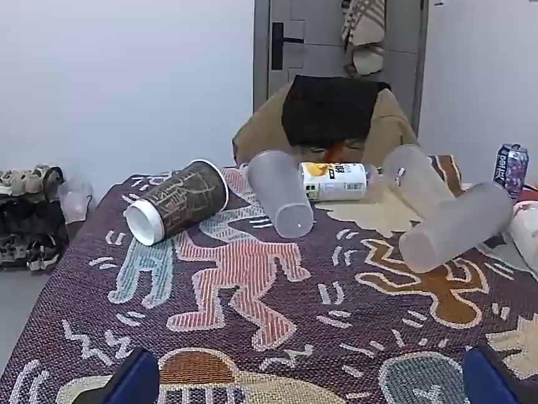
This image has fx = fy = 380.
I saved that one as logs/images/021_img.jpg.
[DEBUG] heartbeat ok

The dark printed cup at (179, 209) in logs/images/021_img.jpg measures 2.9 inches across.
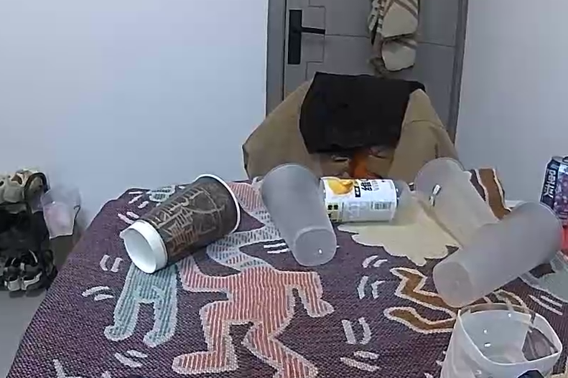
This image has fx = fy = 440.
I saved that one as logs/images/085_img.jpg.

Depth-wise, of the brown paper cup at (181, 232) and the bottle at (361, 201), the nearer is the brown paper cup.
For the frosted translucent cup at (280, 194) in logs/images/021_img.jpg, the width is 2.7 inches.
